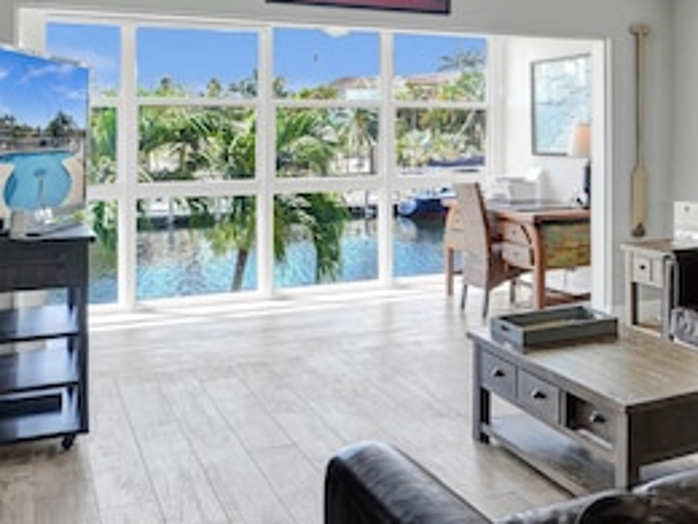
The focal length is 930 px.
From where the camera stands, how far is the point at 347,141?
7469mm

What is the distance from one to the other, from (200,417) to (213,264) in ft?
9.86

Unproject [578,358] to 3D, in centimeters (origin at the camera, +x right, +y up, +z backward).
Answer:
(87, -37, -352)

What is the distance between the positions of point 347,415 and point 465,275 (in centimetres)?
254

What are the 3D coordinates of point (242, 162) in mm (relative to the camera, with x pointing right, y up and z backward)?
(-751, 758, -7236)

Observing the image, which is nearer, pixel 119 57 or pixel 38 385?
pixel 38 385

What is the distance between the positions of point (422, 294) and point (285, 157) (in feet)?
4.87

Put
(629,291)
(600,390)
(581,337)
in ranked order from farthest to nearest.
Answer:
(629,291)
(581,337)
(600,390)

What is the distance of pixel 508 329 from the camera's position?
3.76 m

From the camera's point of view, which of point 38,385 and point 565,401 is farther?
point 38,385

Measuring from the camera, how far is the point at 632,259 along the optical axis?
17.3 ft

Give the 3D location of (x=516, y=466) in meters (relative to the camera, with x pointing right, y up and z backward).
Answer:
(0.65, -0.77, -3.62)

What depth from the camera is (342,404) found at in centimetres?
455

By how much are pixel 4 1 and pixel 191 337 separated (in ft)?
7.49

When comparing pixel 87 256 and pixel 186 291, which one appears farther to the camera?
pixel 186 291

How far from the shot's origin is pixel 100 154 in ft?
23.0

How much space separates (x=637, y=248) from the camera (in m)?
5.24

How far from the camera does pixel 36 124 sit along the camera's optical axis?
4.25 meters

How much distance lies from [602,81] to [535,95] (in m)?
1.53

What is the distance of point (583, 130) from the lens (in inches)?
261

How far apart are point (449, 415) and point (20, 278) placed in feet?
6.06

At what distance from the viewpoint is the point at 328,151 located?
24.4 feet

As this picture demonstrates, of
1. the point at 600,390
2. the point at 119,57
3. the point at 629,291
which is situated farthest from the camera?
the point at 119,57
